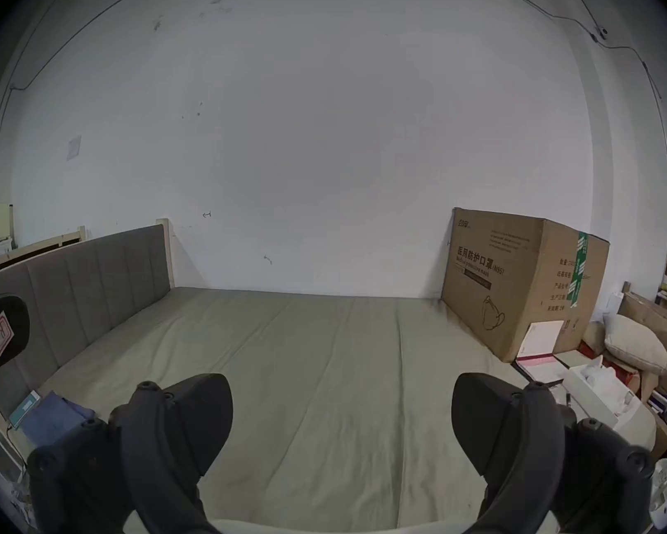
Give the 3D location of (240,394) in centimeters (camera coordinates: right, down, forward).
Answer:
(-22.6, 30.5, 48.6)

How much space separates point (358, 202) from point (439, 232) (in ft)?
1.430

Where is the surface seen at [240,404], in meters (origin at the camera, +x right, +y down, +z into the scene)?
(-0.217, 0.314, 0.452)

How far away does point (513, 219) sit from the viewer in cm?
63.7

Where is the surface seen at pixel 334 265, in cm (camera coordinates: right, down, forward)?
(0.3, -0.6, 113.9)

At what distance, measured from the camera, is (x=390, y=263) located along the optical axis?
44.81 inches

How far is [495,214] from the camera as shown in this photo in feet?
2.447

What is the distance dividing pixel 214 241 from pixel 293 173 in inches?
20.64

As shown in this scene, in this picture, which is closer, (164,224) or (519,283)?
(519,283)

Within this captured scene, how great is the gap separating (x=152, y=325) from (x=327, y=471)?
81.1 cm

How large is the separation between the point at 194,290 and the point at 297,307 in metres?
0.592

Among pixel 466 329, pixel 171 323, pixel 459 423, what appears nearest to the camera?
pixel 459 423

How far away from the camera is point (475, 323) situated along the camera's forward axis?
83.4cm

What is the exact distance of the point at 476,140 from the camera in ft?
3.104

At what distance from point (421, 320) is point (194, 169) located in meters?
1.301

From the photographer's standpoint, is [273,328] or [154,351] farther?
[273,328]

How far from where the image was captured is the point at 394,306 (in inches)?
41.54

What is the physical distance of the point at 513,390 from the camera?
0.060 metres

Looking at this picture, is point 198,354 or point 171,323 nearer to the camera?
point 198,354

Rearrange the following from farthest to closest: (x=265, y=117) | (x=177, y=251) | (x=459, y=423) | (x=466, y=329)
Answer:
(x=177, y=251) → (x=265, y=117) → (x=466, y=329) → (x=459, y=423)

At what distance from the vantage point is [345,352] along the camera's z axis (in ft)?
2.280

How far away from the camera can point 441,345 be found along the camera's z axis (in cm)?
73.1

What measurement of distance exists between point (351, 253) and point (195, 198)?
0.854 metres
